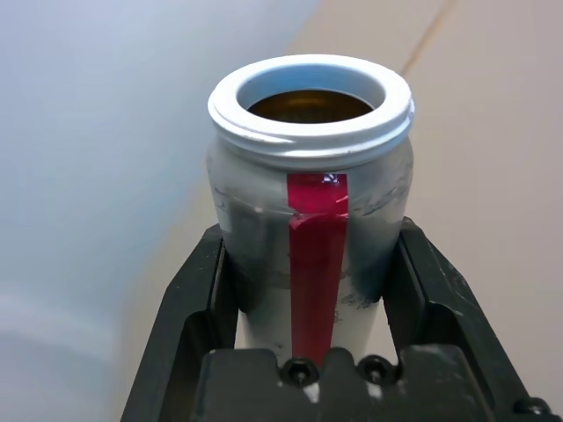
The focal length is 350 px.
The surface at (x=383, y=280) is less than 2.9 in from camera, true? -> no
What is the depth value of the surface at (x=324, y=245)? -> about 78 mm
